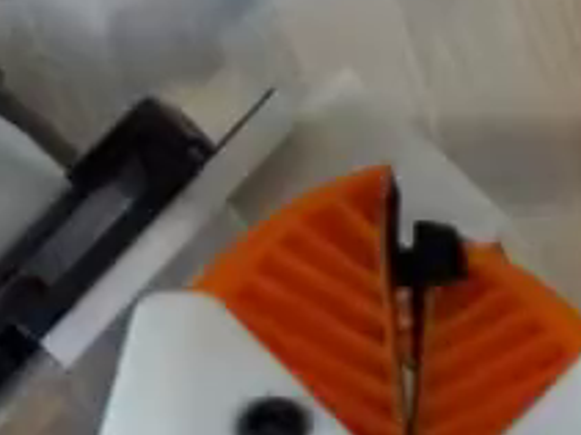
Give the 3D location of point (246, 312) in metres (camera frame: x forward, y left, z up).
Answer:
(0.166, 0.007, -0.015)

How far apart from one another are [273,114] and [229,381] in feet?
0.25

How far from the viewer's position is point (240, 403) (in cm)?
14.4

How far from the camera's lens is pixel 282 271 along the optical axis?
17.3 cm

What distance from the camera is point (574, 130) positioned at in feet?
1.29

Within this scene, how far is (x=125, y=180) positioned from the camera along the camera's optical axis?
0.689 feet

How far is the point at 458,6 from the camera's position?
1.286 ft

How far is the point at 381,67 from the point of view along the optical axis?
1.297 feet

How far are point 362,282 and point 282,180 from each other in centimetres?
5.4

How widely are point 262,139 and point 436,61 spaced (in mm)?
200

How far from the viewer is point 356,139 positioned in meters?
0.23

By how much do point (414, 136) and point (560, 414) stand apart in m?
0.09

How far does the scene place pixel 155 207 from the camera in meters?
0.21

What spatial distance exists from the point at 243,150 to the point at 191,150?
0.01 metres

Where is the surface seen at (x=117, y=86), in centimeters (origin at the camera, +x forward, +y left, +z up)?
(40.2, 6.7, 5.2)

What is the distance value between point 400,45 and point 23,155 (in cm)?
22.8

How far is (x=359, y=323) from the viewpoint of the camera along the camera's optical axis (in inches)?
6.56

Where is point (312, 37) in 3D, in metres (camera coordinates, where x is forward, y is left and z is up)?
(0.396, -0.009, 0.071)
